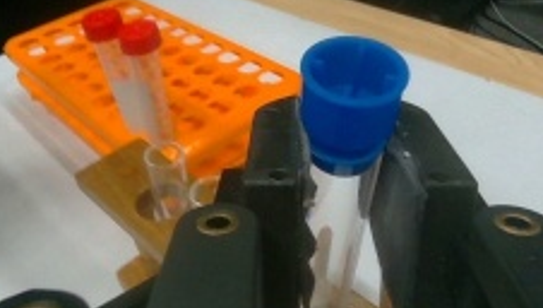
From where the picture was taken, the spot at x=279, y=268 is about 78 mm away.
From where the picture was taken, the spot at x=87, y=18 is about 267 mm away.
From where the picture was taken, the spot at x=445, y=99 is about 394 mm away.
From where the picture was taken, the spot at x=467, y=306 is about 75 mm away.
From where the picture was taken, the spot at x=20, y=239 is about 326 mm away.
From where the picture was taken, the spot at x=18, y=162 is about 384 mm away.
